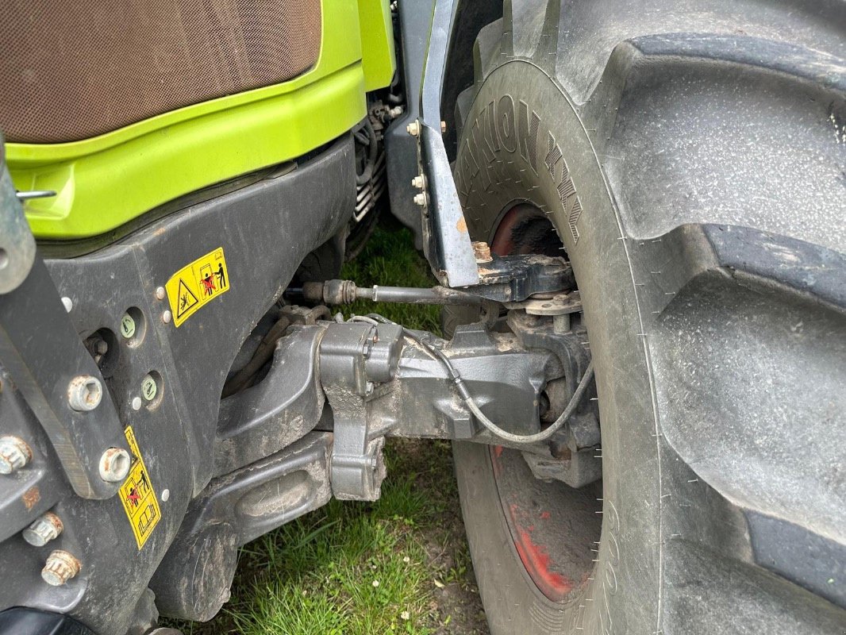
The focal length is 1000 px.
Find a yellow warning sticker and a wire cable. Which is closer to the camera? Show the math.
Yellow warning sticker: at (139, 495), depth ≈ 139.2 cm
Wire cable: at (475, 406), depth ≈ 180.0 cm
Compare the depths: 139.2 < 180.0
Closer to the camera: yellow warning sticker
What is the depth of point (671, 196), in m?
1.288
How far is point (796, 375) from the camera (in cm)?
119.8
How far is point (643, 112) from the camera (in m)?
1.332
